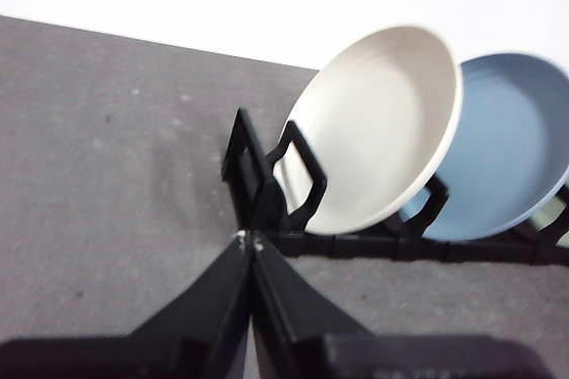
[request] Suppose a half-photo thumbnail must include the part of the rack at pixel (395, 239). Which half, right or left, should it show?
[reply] right
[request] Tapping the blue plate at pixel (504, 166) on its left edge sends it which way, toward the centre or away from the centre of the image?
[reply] away from the centre
